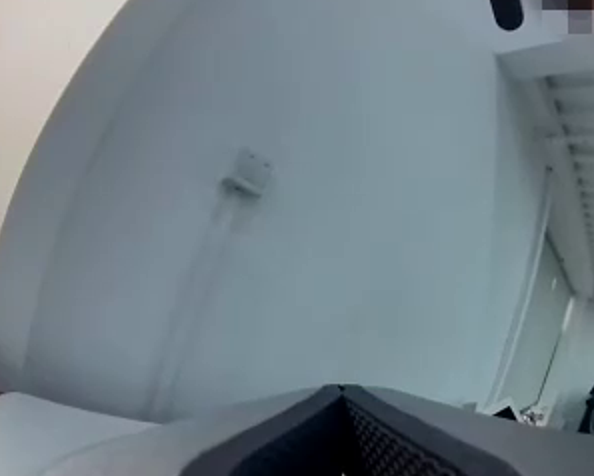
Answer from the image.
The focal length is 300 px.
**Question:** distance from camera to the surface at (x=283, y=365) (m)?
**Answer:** 0.694 m

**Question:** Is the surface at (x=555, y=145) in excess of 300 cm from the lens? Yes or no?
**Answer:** no

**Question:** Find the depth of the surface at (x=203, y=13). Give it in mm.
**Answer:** 510 mm

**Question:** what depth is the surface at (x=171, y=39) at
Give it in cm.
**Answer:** 48.9 cm

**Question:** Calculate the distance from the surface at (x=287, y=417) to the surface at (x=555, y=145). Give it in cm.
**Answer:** 220.8 cm

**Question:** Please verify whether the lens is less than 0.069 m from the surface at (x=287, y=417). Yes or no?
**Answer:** no

